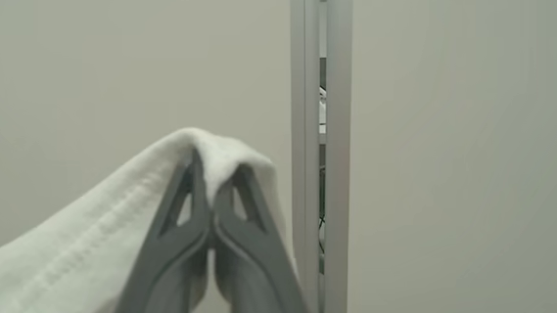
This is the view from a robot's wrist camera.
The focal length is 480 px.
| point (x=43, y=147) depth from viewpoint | 71.1 cm. |
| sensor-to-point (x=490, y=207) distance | 58.9 cm. |
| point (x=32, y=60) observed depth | 67.8 cm. |
